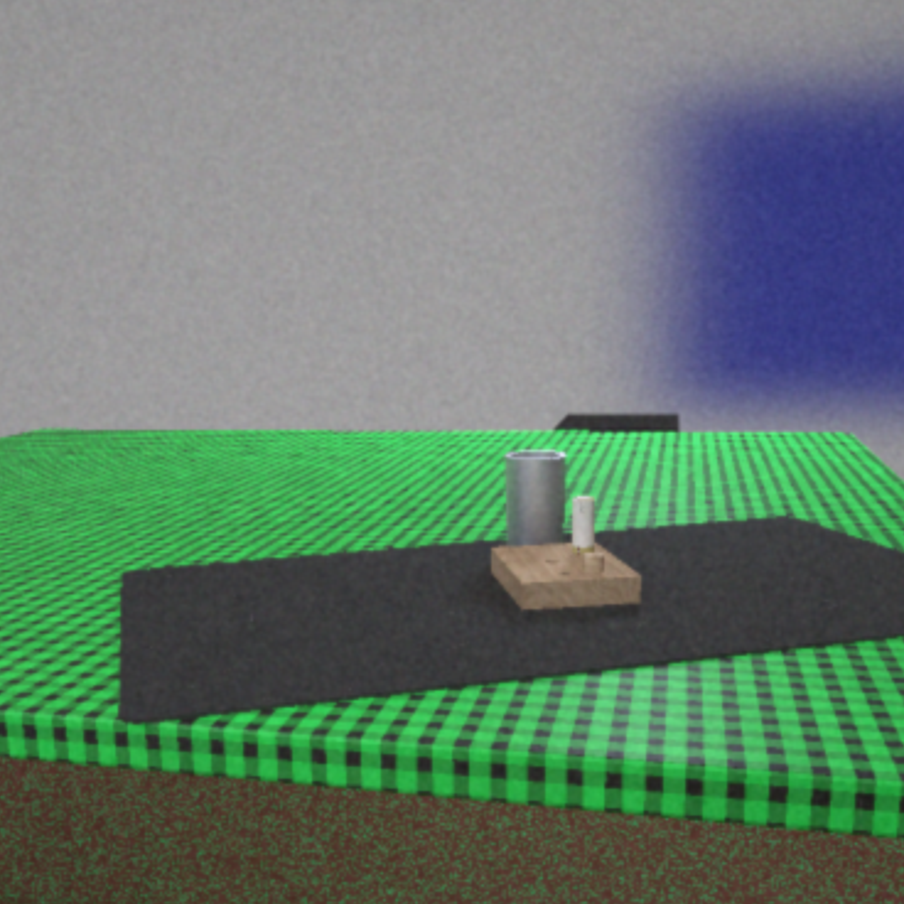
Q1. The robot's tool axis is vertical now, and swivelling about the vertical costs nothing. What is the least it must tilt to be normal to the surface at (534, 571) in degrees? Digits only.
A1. 1

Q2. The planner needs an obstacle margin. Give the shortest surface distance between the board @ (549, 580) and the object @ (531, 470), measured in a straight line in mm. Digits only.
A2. 37

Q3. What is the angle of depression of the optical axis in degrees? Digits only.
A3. 8

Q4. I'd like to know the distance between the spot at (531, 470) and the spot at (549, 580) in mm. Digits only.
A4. 150

